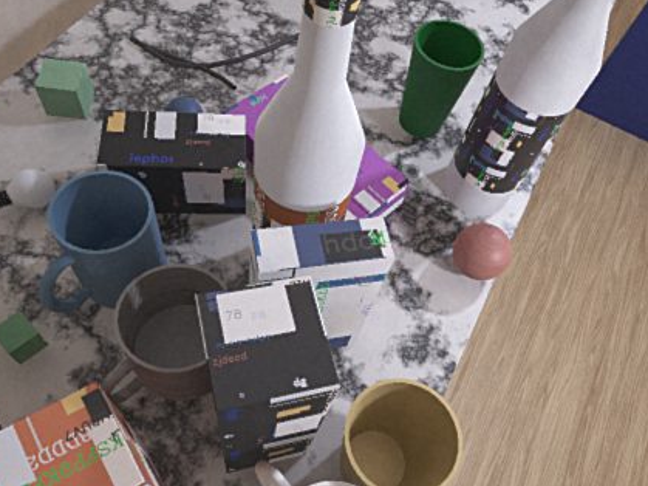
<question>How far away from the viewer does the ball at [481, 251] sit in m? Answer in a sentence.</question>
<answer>In camera coordinates, the ball at [481, 251] has a depth of 0.526 m.</answer>
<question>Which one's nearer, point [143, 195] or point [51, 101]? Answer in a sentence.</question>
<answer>When point [143, 195] and point [51, 101] are compared by distance to the camera, the closer is point [143, 195].</answer>
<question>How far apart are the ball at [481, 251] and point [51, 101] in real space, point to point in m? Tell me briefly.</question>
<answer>Straight-line distance, the ball at [481, 251] to point [51, 101]: 0.458 m.</answer>
